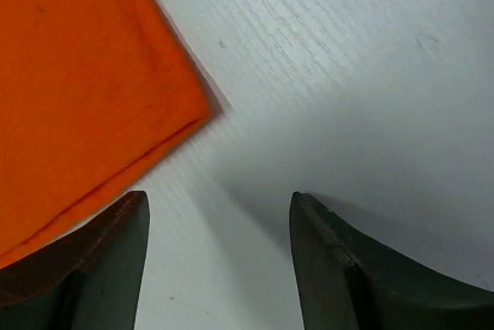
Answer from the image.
How far off is the orange cloth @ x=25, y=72 from the hand's fingertips (cm)? -> 10.7 centimeters.
